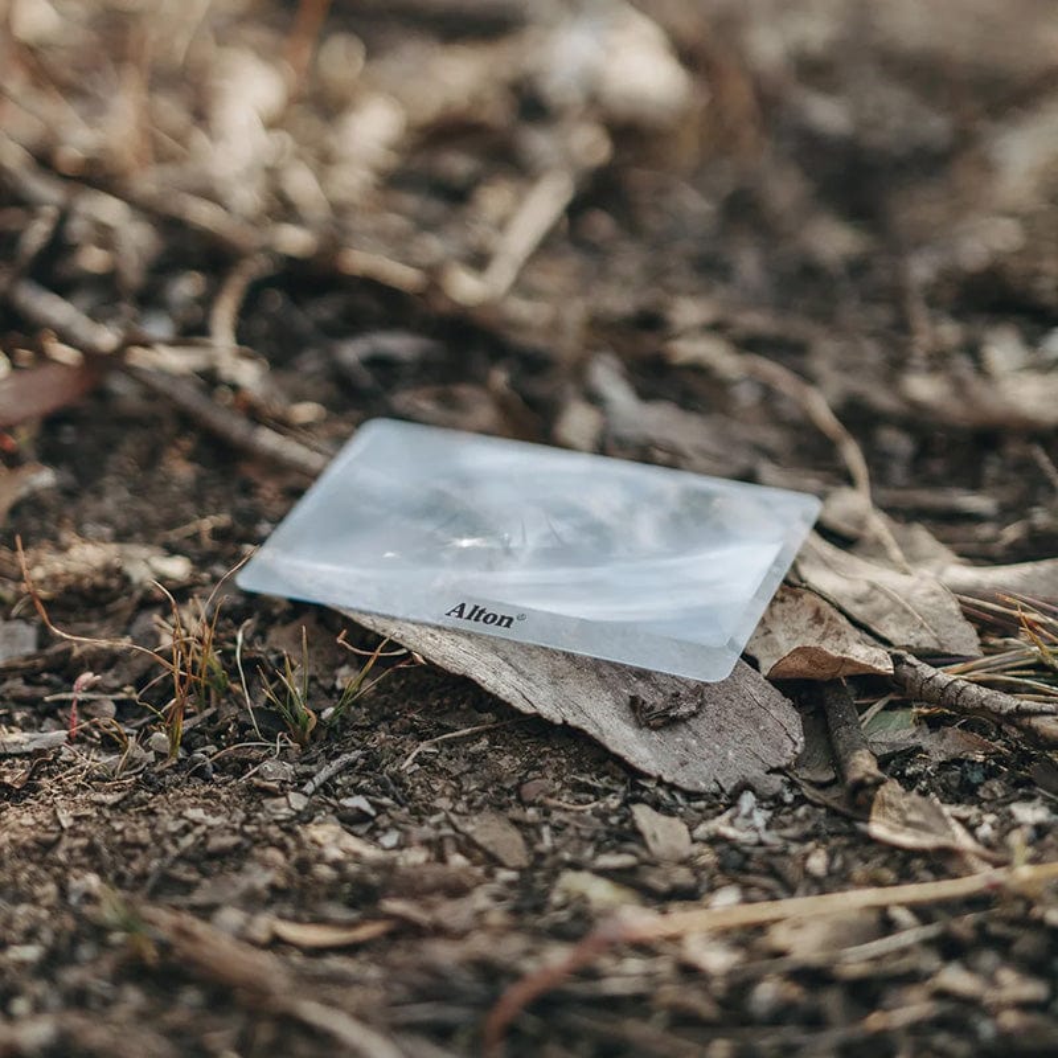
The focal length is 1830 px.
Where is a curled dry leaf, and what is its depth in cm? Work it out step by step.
Position in the image: (889, 601)
Edge pixels: (798, 556), (980, 647)
Size in the image = √((980 - 798)² + (647 - 556)²) = 203 px
True size ≈ 3.2 cm
Depth = focal length · true size / size in the image = 1830 · 3.2 / 203 = 28.8 cm
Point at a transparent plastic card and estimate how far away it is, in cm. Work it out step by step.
Position in the image: (540, 546)
Edge pixels: (282, 523), (786, 570)
Size in the image = √((786 - 282)² + (570 - 523)²) = 506 px
True size ≈ 8.2 cm
Depth = focal length · true size / size in the image = 1830 · 8.2 / 506 = 29.7 cm
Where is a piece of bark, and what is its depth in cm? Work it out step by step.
Position in the image: (607, 693)
Edge pixels: (349, 614), (794, 757)
Size in the image = √((794 - 349)² + (757 - 614)²) = 467 px
True size ≈ 6.9 cm
Depth = focal length · true size / size in the image = 1830 · 6.9 / 467 = 27.0 cm
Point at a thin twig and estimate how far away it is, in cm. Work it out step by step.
Position in the image: (236, 298)
Edge pixels: (213, 344), (257, 254)
Size in the image = √((257 - 213)² + (344 - 254)²) = 100 px
True size ≈ 2.1 cm
Depth = focal length · true size / size in the image = 1830 · 2.1 / 100 = 38.4 cm
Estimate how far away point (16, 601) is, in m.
0.304
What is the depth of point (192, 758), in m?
0.272
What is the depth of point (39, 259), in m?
0.380
